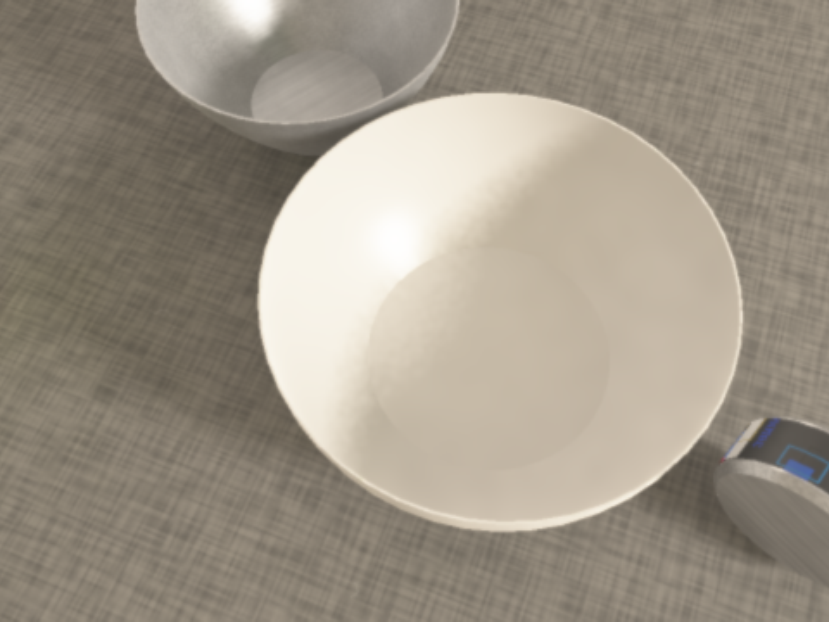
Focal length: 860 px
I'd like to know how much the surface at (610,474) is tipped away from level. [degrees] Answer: 54°
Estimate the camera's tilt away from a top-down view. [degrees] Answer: 26°
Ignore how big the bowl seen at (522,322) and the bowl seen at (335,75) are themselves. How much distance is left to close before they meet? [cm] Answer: 0.6 centimeters
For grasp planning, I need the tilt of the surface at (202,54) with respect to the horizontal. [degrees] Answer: 60°
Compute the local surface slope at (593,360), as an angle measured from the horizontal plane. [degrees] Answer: 0°
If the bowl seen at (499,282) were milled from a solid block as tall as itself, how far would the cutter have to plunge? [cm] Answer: 8.0 centimeters
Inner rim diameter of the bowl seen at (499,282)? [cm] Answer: 21.6 centimeters
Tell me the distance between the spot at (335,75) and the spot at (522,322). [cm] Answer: 20.6 centimeters
